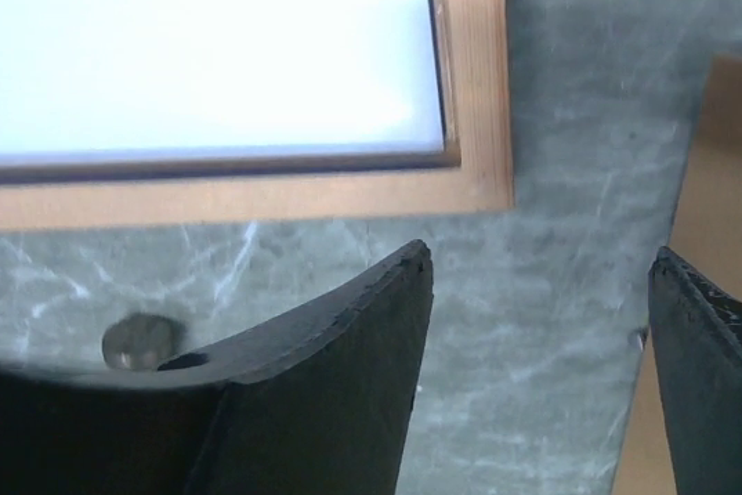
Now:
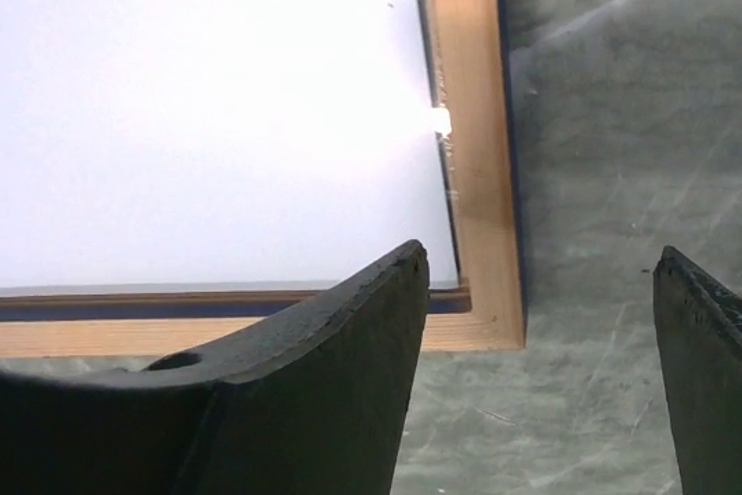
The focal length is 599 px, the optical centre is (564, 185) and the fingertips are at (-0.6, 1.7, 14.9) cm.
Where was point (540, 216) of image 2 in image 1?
[529, 74]
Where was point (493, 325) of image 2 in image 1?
[482, 183]
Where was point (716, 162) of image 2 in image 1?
[705, 16]
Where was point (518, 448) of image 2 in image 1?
[500, 337]
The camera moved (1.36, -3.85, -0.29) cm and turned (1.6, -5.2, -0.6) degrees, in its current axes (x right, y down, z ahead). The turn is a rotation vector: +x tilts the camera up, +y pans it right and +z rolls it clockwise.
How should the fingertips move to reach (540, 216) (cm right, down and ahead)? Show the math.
Match in image 1: (529, 74)
Lens distortion: small
Corrected for the turn = (529, 74) rotated by (-1.6, 5.2, 0.6) degrees = (585, 91)
Disparity in y = 91 − 216 = -125 px
Pixels from centre = 91 − 185 = -94 px
Depth = (focal length × move down − pixels from centre × move ahead) / disparity = (599 × (-3.85) − (-94) × (-0.29)) / (-125) = (-2306.15 − 27.26) / (-125) = -2333.41 / (-125) = 18.7 cm
Right of the camera = (x − centre x) × depth / focal length = (540 − 564) × 18.7 / 599 = -0.7 cm
Down from the camera = (y − centre y) × depth / focal length = (216 − 185) × 18.7 / 599 = 1.0 cm
From the fingertips = (right, down, depth) − fingertips = (-0.7, 1.0, 18.7) − (-0.6, 1.7, 14.9) = (-0.1, -0.7, 3.8) cm
Between the fingers? no
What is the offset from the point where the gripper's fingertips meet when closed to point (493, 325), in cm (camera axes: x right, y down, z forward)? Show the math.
Match in image 1: (482, 183)
Lens distortion: small
Corrected for the turn = (482, 183) rotated by (-1.6, 5.2, 0.6) degrees = (537, 199)
Disparity in y = 199 − 325 = -126 px
Pixels from centre = 199 − 185 = 14 px
Depth = (focal length × move down − pixels from centre × move ahead) / disparity = (599 × (-3.85) − 14 × (-0.29)) / (-126) = (-2306.15 − (-4.06)) / (-126) = -2302.09 / (-126) = 18.3 cm
Right of the camera = (x − centre x) × depth / focal length = (493 − 564) × 18.3 / 599 = -2.2 cm
Down from the camera = (y − centre y) × depth / focal length = (325 − 185) × 18.3 / 599 = 4.3 cm
From the fingertips = (right, down, depth) − fingertips = (-2.2, 4.3, 18.3) − (-0.6, 1.7, 14.9) = (-1.6, 2.6, 3.4) cm
Between the fingers? no
